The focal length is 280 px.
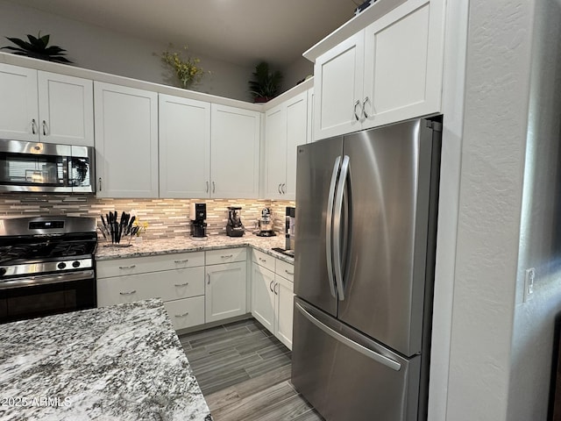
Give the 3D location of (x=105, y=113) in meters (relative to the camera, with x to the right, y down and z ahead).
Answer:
(-1.58, -0.88, 2.55)

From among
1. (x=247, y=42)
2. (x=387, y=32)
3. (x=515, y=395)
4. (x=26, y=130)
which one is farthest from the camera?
(x=247, y=42)

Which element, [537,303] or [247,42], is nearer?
[537,303]

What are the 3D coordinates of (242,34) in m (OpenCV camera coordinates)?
(-0.39, -1.79, 2.86)

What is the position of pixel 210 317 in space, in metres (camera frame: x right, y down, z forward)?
(-0.71, 1.10, 2.89)

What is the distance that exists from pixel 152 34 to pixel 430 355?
3.56m

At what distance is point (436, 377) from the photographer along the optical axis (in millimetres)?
1309

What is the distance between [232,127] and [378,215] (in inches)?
90.2

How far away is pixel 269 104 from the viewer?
3221 millimetres

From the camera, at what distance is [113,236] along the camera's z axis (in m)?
2.69

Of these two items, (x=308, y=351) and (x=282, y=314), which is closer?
(x=308, y=351)

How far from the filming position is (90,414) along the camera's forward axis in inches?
23.7

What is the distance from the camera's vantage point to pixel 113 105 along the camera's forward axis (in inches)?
102

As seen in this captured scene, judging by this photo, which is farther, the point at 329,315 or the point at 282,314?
the point at 282,314

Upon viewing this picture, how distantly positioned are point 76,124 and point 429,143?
108 inches

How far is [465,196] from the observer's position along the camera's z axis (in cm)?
121

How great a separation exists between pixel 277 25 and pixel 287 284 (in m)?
2.43

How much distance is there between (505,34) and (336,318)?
1.53 m

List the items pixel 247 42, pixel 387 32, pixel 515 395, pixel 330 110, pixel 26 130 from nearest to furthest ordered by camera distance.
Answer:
pixel 515 395
pixel 387 32
pixel 330 110
pixel 26 130
pixel 247 42

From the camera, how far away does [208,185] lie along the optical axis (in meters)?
3.09

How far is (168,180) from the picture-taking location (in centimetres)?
288

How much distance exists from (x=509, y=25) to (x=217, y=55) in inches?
116

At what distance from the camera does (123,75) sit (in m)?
2.91
